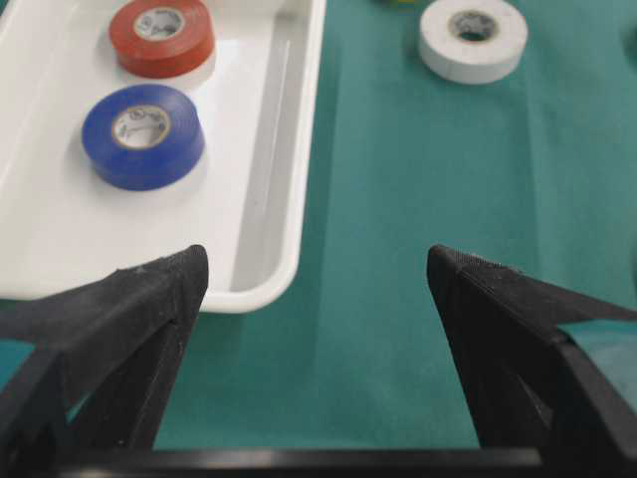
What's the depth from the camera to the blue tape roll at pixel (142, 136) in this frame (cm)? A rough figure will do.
42 centimeters
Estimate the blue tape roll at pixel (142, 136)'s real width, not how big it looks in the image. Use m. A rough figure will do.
0.07 meters
